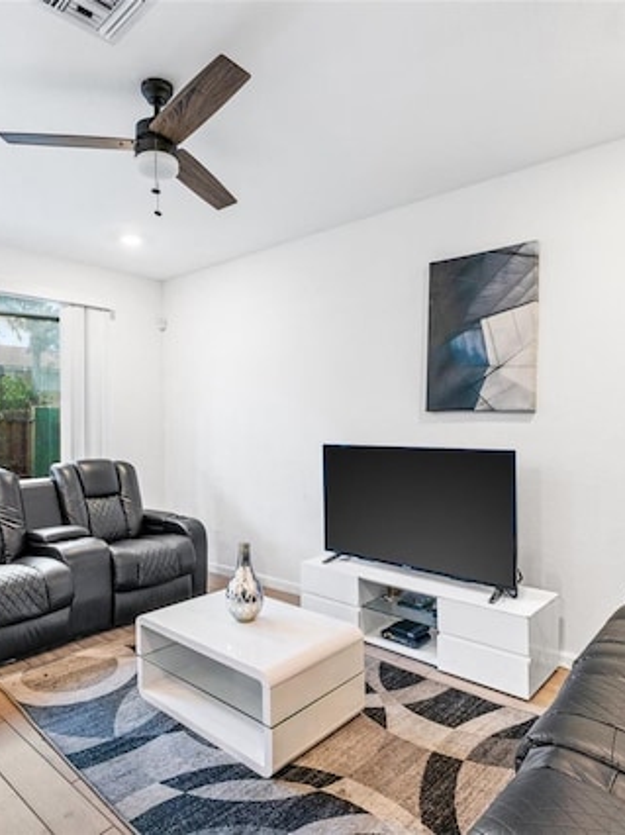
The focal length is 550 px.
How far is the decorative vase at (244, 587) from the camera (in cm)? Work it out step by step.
Endpoints: (239, 545), (257, 618)
Actual size: about 33.3 cm
Size in the image = sqrt((257 - 239)^2 + (618 - 545)^2) = 75 px
Depth = focal length * actual size / size in the image = 550 * 33.3 / 75 = 244.2 cm
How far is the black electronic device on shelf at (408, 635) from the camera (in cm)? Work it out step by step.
Endpoints: (384, 628), (429, 639)
Actual size: about 26.0 cm
Size in the image = sqrt((429 - 384)^2 + (639 - 628)^2) = 46 px
Depth = focal length * actual size / size in the image = 550 * 26.0 / 46 = 310.9 cm
